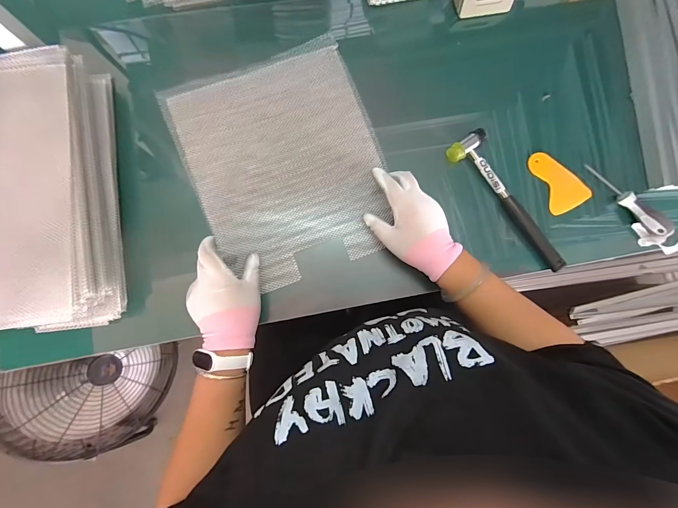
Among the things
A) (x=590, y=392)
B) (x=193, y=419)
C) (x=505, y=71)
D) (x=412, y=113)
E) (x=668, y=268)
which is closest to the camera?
(x=590, y=392)

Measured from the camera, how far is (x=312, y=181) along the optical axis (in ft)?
1.67

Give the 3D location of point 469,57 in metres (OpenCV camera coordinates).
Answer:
(0.326, -0.492, 0.841)

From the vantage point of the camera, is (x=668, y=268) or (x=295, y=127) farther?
(x=668, y=268)

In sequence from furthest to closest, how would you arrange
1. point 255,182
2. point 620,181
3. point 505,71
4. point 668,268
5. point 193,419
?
point 505,71
point 668,268
point 620,181
point 255,182
point 193,419

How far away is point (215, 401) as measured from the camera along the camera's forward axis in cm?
40.6

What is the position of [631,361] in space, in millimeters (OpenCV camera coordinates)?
(579, 213, 666)

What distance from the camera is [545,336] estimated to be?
0.41 metres

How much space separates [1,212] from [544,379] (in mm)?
668

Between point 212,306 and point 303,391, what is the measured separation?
0.609ft

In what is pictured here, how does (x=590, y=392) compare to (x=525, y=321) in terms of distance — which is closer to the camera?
(x=590, y=392)

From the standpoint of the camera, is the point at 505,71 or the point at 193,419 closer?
the point at 193,419

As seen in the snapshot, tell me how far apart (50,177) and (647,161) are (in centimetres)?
89.1

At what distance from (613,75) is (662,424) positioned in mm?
605

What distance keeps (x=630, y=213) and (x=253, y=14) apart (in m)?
0.81

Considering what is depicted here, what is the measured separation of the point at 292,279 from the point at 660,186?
0.58 meters

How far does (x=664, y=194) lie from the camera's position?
51.0 centimetres

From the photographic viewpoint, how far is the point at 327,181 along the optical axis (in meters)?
0.51

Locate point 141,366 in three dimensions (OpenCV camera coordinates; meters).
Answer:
(-0.573, 0.327, 0.977)

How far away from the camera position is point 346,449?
25.7 cm

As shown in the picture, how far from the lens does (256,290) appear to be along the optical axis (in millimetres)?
453

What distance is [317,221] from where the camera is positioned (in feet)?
1.67

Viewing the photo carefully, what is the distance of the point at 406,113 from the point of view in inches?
40.22
